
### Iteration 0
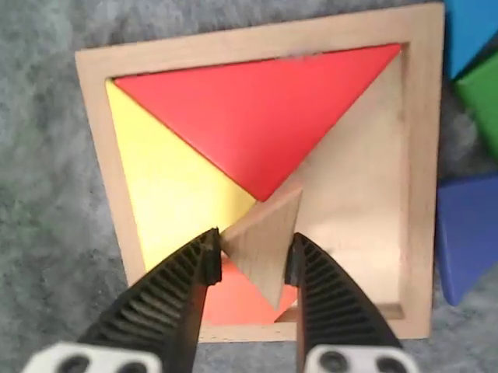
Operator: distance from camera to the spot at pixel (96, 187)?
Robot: roughly 15.4 cm

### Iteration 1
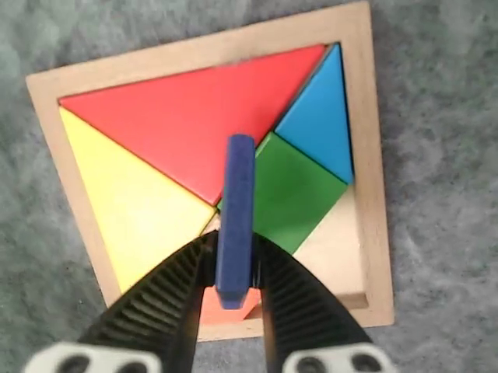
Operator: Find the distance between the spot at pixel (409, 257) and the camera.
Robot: roughly 14.7 cm
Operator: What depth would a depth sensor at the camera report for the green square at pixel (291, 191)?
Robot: roughly 13.2 cm
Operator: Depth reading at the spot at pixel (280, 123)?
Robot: roughly 12.5 cm
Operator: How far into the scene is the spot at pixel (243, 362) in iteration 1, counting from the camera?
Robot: roughly 17.6 cm

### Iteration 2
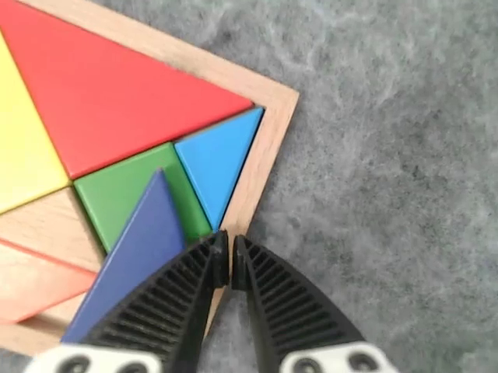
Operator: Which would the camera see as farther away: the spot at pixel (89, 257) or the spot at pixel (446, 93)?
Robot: the spot at pixel (446, 93)
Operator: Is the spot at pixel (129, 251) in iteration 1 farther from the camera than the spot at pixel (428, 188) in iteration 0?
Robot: yes
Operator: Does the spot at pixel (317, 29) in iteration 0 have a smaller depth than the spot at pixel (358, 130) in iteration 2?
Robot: yes
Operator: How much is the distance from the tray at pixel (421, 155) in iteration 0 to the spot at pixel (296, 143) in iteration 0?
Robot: roughly 4.2 cm
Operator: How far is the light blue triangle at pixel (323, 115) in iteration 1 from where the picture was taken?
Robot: roughly 12.3 cm
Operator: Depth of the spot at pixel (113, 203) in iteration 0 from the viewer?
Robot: roughly 14.1 cm
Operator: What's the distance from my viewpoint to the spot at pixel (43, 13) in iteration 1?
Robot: roughly 13.4 cm
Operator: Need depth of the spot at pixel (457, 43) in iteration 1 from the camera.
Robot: roughly 11.9 cm
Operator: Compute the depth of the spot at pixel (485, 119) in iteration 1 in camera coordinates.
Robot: roughly 12.6 cm
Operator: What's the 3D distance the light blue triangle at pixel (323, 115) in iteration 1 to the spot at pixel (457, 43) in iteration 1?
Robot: roughly 5.0 cm
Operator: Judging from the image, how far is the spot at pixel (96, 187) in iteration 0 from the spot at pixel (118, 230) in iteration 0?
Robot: roughly 2.4 cm
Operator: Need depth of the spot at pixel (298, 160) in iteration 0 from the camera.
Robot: roughly 12.6 cm
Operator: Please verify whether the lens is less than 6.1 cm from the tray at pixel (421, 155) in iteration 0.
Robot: no
